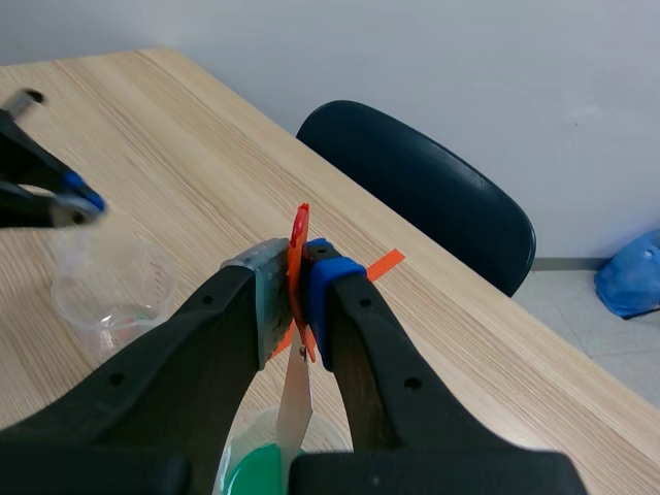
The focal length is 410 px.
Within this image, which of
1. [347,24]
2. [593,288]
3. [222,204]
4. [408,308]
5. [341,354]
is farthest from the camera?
[593,288]

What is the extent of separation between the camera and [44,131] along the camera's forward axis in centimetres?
55.8

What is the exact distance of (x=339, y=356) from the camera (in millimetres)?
96

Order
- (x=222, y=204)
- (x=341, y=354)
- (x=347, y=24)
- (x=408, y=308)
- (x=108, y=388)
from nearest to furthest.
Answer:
(x=108, y=388)
(x=341, y=354)
(x=408, y=308)
(x=222, y=204)
(x=347, y=24)

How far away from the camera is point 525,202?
1.347 meters

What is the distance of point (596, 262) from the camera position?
170.2cm

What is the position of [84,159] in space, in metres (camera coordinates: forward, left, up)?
(0.539, 0.341, 0.116)

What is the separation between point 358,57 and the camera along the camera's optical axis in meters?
0.893

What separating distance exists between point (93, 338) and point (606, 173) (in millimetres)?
1507

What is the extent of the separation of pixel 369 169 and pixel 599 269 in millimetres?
1561

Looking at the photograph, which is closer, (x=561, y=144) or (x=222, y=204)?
(x=222, y=204)

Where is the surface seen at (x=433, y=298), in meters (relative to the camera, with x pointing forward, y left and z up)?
(0.509, -0.123, -0.067)

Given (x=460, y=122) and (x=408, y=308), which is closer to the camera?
(x=408, y=308)

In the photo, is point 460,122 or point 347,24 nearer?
point 347,24

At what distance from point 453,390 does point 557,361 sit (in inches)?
6.10

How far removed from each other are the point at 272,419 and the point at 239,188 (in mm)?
323

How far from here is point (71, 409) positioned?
0.183ft

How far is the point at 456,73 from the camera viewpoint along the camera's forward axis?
96.5cm

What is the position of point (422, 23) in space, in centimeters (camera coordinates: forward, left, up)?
(86.5, -18.6, 48.0)

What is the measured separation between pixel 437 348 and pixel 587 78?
3.172ft

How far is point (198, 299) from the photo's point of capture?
0.288 ft

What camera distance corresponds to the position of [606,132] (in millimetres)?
1187

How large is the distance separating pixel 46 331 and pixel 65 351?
29mm
